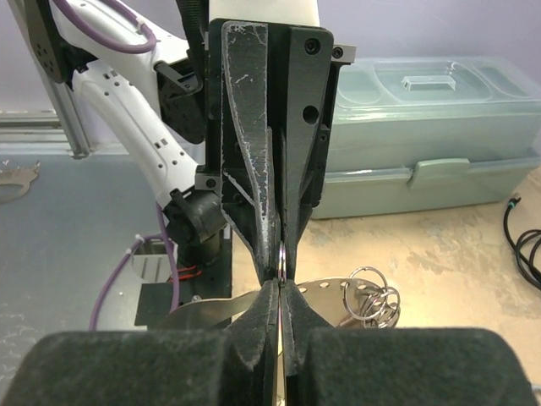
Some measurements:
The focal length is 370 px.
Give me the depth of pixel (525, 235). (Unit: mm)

628 millimetres.

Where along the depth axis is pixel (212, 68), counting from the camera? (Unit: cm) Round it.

19 centimetres.

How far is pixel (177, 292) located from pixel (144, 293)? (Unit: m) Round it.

0.05 metres.

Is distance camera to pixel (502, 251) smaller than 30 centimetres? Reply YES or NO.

NO.

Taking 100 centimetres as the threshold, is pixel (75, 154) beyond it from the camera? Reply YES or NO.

NO.

